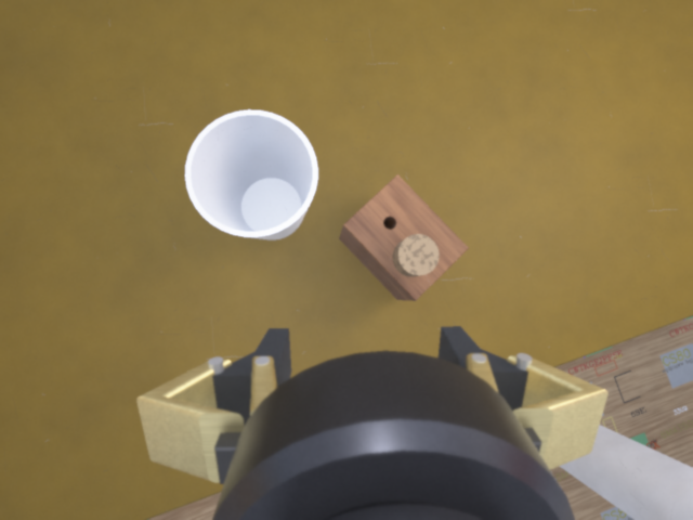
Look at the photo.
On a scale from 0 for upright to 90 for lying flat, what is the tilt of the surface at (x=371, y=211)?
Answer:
90°
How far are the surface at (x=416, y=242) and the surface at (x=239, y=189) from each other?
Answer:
15.5 cm
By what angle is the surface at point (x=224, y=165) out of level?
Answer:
82°
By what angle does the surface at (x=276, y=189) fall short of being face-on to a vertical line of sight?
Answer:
0°
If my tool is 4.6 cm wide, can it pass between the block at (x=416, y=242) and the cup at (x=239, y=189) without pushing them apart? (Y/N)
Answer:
N
